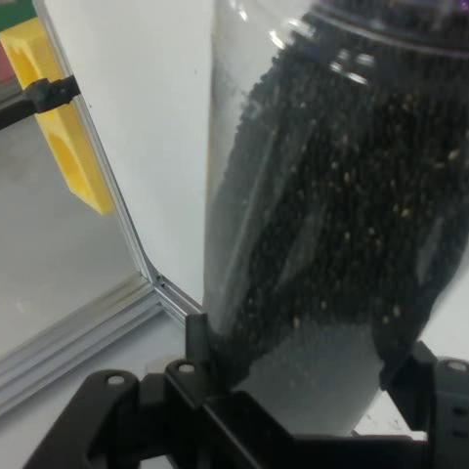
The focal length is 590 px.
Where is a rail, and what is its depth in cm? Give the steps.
Pixel: (78, 343)
Edge pixels: (4, 356), (29, 397)
Apparent size = √((29 - 4)² + (397 - 356)²) = 48 px
Actual size ≈ 7.2 cm
Distance from the camera = focal length × actual size / apparent size = 590 × 7.2 / 48 = 88.5 cm
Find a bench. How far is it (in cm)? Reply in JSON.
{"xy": [147, 117], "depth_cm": 55.3}
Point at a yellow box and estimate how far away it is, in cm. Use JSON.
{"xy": [63, 138], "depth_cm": 87.7}
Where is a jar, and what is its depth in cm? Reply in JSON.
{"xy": [352, 214], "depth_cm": 12.3}
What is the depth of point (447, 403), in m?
0.117
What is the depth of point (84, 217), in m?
1.255
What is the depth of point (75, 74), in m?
0.648
